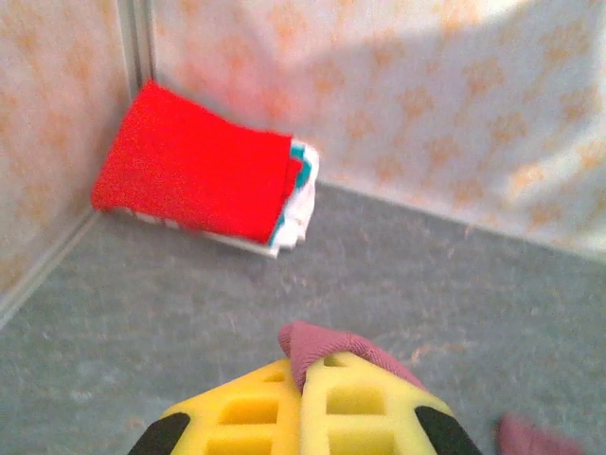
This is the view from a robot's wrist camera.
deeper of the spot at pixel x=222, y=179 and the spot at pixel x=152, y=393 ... spot at pixel x=222, y=179
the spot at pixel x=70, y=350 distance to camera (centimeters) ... 38.2
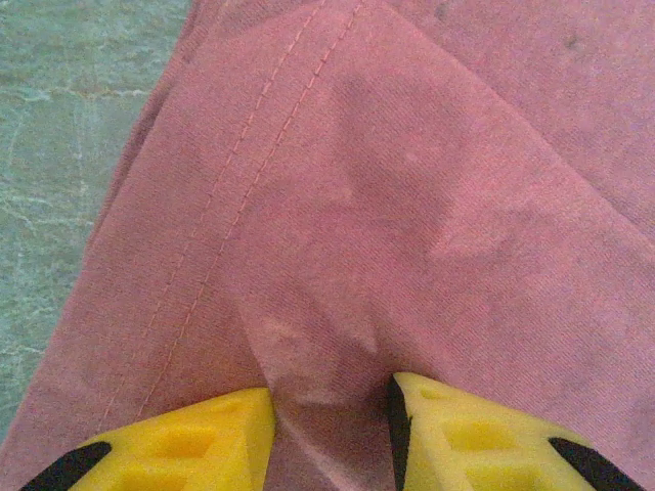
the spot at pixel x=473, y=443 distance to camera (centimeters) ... 7.2
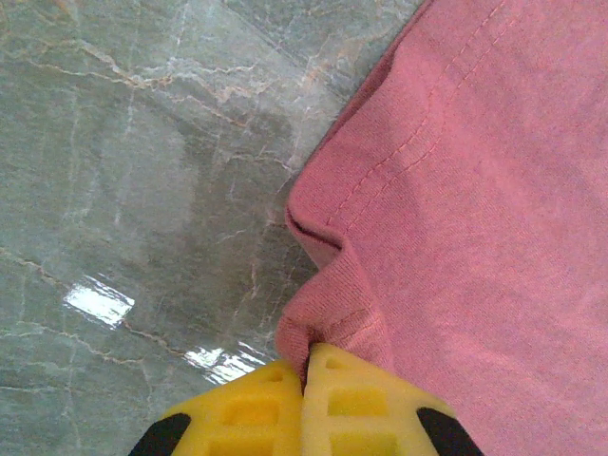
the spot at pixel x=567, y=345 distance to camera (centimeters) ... 14.1
